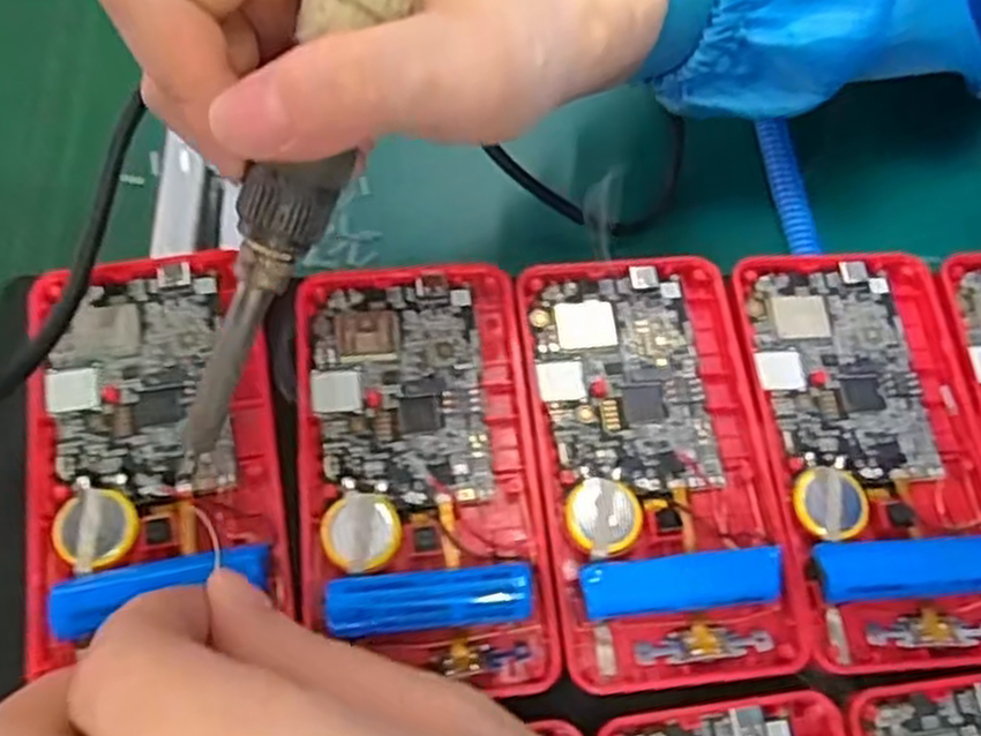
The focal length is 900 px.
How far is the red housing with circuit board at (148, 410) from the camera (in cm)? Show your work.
Edges: (229, 251), (26, 677)
True size ≈ 12.4 cm
Size in pixels = √((229 - 26)² + (677 - 251)²) = 472 px
Depth = focal length · true size / size in pixels = 900 · 12.4 / 472 = 23.6 cm
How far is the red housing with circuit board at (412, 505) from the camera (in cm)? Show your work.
Edges: (473, 264), (495, 697)
True size ≈ 11.6 cm
Size in pixels = √((495 - 473)² + (697 - 264)²) = 434 px
Depth = focal length · true size / size in pixels = 900 · 11.6 / 434 = 24.1 cm
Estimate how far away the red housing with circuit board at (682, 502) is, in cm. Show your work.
Edges: (638, 258), (698, 685)
True size ≈ 11.8 cm
Size in pixels = √((698 - 638)² + (685 - 258)²) = 431 px
Depth = focal length · true size / size in pixels = 900 · 11.8 / 431 = 24.6 cm
